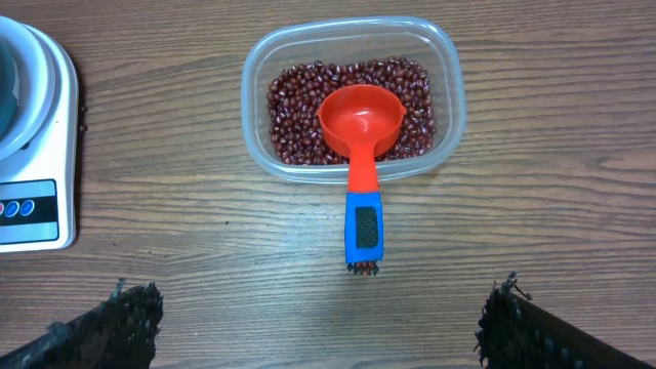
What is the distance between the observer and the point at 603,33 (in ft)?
1.01

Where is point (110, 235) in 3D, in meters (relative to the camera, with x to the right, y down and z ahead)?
(-0.201, 0.049, 0.308)

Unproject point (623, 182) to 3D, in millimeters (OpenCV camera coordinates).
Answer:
(259, 0, 286)

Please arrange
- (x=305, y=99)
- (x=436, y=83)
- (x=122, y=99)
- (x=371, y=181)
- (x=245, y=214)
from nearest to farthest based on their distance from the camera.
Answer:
(x=371, y=181) < (x=436, y=83) < (x=305, y=99) < (x=245, y=214) < (x=122, y=99)

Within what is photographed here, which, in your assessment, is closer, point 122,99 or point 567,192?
point 567,192

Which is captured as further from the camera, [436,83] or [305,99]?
[305,99]

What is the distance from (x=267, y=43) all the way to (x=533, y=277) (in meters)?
0.29

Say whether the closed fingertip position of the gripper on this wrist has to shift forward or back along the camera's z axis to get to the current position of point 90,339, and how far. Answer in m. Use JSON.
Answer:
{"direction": "back", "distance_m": 0.029}

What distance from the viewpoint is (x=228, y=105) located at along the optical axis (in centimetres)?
32.0

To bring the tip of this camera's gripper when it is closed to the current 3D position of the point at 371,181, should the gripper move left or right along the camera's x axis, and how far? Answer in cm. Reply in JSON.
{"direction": "right", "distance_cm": 3.0}

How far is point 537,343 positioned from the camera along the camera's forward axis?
2.86 inches

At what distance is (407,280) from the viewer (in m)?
0.28

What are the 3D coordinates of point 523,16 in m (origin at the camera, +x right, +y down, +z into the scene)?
(0.189, -0.159, 0.315)

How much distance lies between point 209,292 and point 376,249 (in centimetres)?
17.7

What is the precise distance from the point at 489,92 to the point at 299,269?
236 millimetres

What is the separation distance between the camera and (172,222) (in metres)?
0.31

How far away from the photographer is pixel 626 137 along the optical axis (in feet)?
0.96

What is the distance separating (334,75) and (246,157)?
11.0cm

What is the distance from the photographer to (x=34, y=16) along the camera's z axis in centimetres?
35.0

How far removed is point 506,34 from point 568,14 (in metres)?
0.06

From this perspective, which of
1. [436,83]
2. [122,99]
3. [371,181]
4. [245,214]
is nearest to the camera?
[371,181]

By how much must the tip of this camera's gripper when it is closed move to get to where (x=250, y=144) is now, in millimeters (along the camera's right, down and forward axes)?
(-52, -62, 140)

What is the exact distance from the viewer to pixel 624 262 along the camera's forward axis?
0.28m

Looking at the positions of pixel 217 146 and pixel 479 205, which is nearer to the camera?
pixel 479 205

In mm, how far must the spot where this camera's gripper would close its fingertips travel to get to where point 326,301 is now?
204

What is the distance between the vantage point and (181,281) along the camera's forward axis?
0.30 meters

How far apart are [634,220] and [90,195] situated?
1.604 feet
